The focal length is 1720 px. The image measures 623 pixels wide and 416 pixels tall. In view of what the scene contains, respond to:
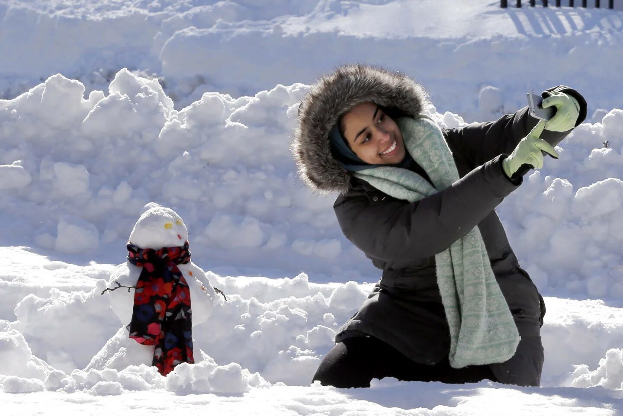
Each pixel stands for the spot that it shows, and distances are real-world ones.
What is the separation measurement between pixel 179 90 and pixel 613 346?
12.4 m

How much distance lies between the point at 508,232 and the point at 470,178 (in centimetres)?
562

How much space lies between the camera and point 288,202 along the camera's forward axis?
11773 millimetres

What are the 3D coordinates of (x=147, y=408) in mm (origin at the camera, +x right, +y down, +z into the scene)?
(-389, 476, 4082)

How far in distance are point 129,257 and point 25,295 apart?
229 cm

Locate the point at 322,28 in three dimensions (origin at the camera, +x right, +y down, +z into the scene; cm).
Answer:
(14, -231, 2212)

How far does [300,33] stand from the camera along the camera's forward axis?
21.9 m

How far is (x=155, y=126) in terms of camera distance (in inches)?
506

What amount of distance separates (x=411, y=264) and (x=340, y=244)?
16.3 ft

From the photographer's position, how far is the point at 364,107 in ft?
20.4

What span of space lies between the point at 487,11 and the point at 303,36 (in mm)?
2544

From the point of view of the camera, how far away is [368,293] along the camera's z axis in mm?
9195

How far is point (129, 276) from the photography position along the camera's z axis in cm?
708

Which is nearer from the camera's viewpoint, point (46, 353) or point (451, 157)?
point (451, 157)

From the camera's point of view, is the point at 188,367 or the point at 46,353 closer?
the point at 188,367

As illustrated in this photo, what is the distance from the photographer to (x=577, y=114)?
5.67m

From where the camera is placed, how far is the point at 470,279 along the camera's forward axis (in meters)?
5.83

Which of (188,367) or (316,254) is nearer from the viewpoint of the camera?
(188,367)

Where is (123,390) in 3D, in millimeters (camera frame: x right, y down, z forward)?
(-494, 481, 4539)

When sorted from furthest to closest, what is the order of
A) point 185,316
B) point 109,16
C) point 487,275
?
point 109,16 → point 185,316 → point 487,275

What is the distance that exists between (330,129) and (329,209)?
5520 mm

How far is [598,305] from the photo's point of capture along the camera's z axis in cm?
943

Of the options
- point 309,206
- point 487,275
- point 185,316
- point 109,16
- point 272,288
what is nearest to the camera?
point 487,275
